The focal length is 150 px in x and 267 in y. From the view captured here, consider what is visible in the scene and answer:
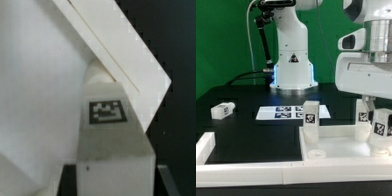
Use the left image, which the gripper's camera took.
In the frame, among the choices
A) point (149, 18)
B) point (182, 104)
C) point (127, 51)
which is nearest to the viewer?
point (127, 51)

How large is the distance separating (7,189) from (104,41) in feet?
0.531

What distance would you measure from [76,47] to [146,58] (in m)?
0.068

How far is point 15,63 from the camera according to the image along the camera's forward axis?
151mm

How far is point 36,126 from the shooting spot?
168 millimetres

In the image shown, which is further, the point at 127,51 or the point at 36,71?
the point at 36,71

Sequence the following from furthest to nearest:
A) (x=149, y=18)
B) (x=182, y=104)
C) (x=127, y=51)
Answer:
(x=182, y=104) → (x=149, y=18) → (x=127, y=51)

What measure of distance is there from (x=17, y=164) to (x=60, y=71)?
3.43 inches

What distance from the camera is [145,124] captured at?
140 millimetres

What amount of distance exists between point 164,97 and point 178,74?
0.019 meters

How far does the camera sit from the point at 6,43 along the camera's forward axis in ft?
0.478

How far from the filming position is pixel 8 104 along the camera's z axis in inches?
6.33

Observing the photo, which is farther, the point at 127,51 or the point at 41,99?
the point at 41,99

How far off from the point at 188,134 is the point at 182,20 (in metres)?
0.080

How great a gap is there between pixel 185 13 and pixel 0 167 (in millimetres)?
227

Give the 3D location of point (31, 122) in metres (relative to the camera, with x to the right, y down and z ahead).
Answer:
(-0.075, 0.015, 0.166)

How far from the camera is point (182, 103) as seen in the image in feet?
0.551

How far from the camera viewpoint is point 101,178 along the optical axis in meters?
0.064

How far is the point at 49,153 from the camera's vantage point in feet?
0.577

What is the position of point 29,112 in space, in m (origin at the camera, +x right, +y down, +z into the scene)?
(-0.076, 0.009, 0.163)

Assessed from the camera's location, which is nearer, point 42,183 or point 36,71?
point 36,71

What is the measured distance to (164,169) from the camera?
0.273ft

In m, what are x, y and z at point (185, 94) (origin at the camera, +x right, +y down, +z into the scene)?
(0.099, -0.002, 0.165)
